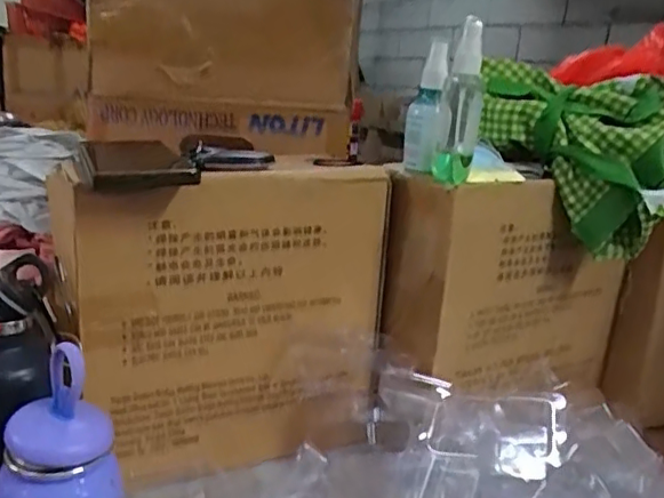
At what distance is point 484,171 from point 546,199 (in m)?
0.069

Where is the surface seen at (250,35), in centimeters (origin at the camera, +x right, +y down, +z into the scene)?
(-9.7, -25.4, 77.3)

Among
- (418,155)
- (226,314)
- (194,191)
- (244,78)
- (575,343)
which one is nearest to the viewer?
(194,191)

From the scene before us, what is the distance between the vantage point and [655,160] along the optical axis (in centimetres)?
59.5

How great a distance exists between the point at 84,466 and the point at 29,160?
1.170ft

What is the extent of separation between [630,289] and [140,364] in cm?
52.9

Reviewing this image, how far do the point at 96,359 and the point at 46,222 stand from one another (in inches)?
6.33

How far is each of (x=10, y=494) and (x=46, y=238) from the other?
28.8 centimetres

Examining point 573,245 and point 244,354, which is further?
point 573,245

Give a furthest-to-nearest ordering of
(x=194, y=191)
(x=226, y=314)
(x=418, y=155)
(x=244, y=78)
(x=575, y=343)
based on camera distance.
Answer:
(x=244, y=78) → (x=575, y=343) → (x=418, y=155) → (x=226, y=314) → (x=194, y=191)

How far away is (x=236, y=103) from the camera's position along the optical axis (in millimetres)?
791

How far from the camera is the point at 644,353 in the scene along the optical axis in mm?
740

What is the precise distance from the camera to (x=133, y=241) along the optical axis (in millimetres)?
495

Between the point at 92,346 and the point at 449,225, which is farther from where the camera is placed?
the point at 449,225

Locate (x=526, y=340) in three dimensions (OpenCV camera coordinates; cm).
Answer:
(19.6, 9.3, 67.6)

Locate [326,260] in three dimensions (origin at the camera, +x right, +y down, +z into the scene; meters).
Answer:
(-0.005, 0.011, 0.590)

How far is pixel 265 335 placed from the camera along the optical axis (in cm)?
58.3

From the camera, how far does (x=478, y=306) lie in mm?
619

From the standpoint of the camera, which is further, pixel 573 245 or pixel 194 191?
pixel 573 245

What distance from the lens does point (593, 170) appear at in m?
0.611

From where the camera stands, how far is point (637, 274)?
2.400 feet

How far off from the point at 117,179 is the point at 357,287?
0.246 metres

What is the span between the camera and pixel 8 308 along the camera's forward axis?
396mm
